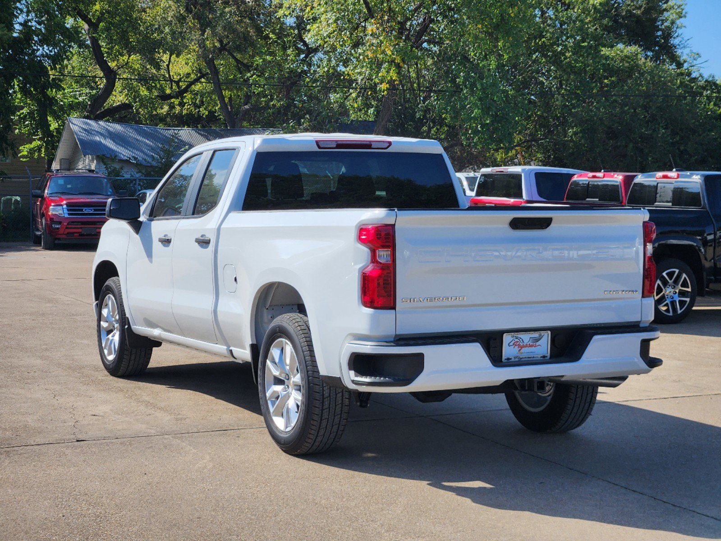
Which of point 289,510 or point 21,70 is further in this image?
point 21,70

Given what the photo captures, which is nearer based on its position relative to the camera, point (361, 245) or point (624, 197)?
point (361, 245)

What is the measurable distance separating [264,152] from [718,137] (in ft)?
139

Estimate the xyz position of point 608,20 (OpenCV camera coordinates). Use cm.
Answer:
(1258, -1268, 4550)

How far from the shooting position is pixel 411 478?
205 inches

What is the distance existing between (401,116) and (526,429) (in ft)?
122

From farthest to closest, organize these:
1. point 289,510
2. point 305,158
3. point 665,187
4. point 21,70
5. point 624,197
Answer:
point 21,70 → point 624,197 → point 665,187 → point 305,158 → point 289,510

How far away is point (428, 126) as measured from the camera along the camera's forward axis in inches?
1687

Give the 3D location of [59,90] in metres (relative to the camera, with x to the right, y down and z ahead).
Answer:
(-12.27, -7.33, 36.53)

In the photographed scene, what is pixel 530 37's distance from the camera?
43812mm

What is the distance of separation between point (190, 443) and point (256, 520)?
1514mm

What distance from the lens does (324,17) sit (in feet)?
115

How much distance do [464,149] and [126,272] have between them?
39.5 meters

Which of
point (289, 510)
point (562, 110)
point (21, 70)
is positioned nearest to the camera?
point (289, 510)

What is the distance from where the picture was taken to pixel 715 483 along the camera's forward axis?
204 inches

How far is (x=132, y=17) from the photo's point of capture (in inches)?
1828

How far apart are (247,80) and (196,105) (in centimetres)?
783

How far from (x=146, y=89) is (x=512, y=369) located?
4980 cm

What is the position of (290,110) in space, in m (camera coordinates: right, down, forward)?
(-3.69, -8.46, 47.28)

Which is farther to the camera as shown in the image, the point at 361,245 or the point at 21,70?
the point at 21,70

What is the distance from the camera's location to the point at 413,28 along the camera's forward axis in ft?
117

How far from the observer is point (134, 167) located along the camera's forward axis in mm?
42375

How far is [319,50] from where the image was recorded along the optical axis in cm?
4669
